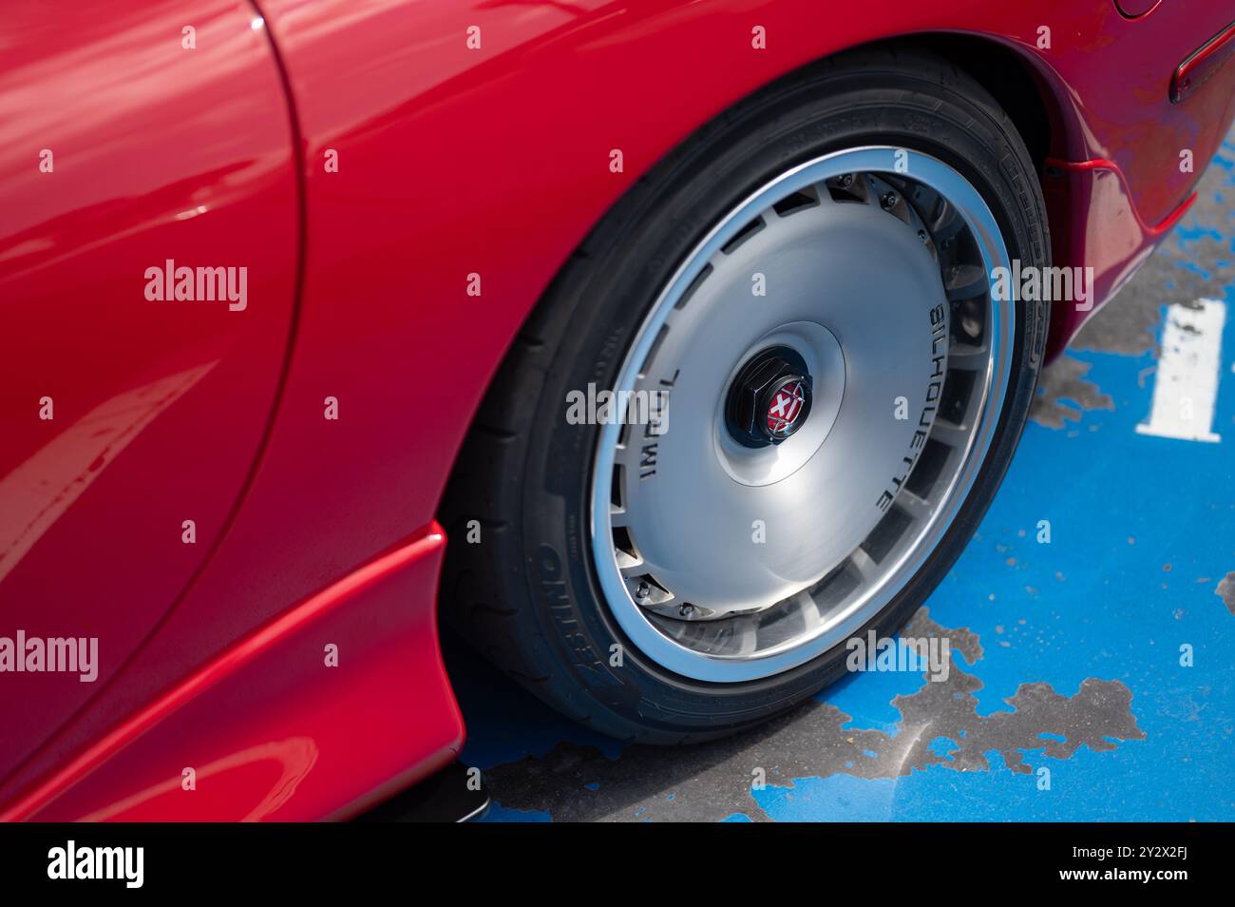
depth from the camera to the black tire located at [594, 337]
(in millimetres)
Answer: 1258 mm
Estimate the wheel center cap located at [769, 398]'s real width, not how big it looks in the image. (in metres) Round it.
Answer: 0.08 m
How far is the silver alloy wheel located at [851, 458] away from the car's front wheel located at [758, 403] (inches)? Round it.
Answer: 6 in
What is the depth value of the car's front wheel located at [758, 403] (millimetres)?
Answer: 1417 mm
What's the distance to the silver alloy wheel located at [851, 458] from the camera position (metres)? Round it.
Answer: 1.54 m
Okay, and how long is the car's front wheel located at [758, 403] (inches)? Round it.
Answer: 23 in
